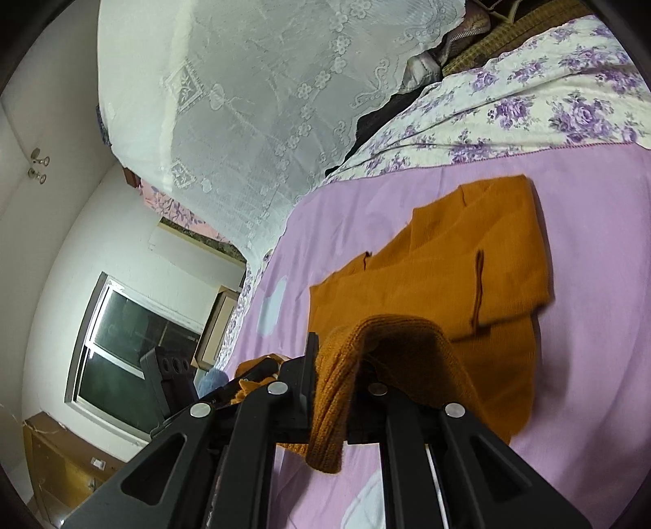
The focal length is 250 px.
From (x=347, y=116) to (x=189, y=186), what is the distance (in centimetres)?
79.0

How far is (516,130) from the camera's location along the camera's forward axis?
172mm

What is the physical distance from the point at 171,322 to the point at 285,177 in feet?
5.507

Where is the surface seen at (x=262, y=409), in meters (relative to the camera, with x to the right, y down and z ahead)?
(-0.020, 0.042, 0.069)

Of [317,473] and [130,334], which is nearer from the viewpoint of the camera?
[317,473]

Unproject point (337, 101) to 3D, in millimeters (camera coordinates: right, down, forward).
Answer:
(25, -436, 512)

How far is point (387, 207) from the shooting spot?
36.5 centimetres

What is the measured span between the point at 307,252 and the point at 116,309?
2.045 m

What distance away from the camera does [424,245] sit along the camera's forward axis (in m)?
0.250

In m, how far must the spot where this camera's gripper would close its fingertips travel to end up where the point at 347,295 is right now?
0.204

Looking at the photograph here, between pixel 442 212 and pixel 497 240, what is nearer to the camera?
pixel 497 240

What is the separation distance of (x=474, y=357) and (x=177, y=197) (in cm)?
133.5

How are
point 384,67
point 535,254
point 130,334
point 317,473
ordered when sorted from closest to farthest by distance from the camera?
1. point 535,254
2. point 317,473
3. point 384,67
4. point 130,334

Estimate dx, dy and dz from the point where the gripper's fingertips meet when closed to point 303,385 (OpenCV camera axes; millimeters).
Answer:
(-10, 2, -46)

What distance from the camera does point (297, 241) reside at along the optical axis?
717 mm

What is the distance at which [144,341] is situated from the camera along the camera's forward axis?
5.398ft

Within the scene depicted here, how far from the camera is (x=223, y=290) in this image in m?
1.807

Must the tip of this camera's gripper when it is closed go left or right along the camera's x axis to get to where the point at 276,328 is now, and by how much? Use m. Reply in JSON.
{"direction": "left", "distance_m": 0.116}

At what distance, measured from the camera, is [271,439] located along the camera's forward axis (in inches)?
2.41

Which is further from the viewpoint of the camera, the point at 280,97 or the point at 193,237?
the point at 193,237

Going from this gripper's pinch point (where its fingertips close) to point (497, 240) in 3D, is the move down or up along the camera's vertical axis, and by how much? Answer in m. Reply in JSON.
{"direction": "up", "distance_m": 0.065}

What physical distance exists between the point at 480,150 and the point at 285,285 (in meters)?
0.523

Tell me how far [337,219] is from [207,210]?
2.832ft

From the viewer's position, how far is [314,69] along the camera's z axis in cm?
43.7

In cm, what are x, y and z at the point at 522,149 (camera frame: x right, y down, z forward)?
(19.3, -12.7, 16.7)

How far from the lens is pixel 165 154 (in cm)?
79.5

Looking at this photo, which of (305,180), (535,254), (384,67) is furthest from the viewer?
(305,180)
